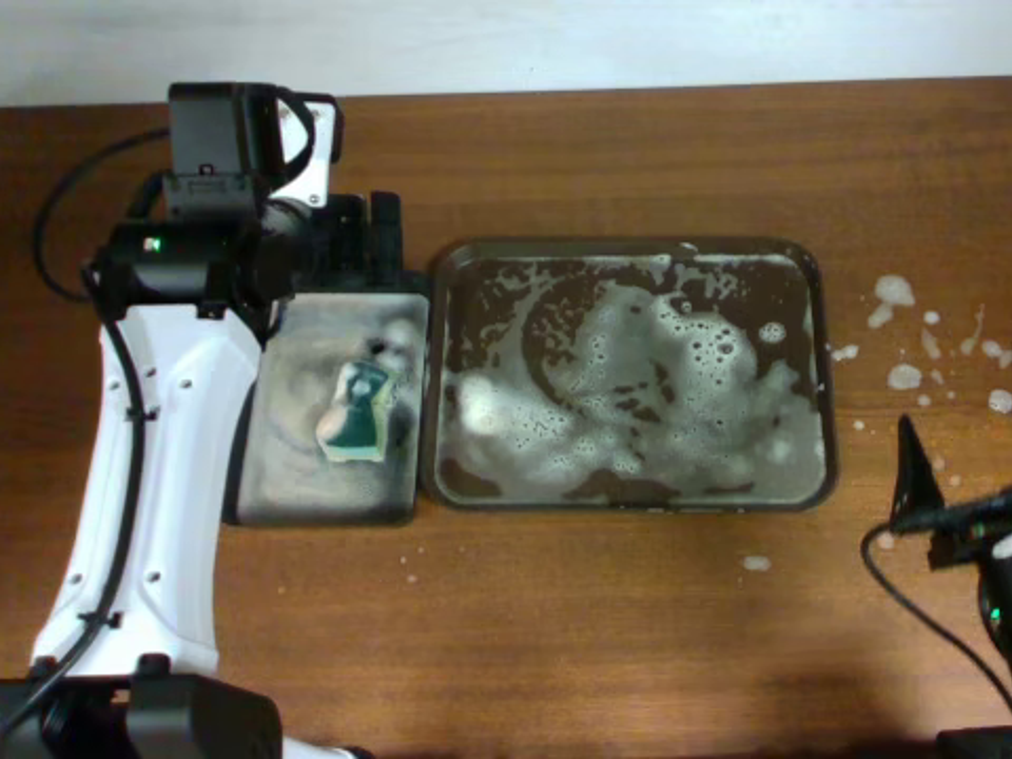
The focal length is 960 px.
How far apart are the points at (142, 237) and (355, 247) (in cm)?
18.6
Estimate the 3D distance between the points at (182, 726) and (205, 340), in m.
0.180
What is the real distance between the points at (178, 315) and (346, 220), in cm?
20.7
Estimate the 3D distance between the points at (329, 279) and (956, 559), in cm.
46.7
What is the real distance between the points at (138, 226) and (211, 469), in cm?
13.9
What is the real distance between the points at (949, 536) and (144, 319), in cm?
47.9
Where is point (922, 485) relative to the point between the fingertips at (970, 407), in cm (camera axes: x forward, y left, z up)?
-5.1, 5.0, -4.8
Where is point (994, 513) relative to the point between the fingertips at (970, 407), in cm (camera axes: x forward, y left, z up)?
-6.5, 1.0, -6.4
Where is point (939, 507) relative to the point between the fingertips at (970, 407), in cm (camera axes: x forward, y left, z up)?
-6.2, 4.3, -6.0
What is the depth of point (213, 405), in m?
0.475
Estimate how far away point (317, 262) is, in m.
0.648
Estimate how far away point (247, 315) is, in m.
0.505
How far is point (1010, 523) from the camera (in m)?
0.599
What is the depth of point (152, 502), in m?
0.437
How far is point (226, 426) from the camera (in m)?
0.490
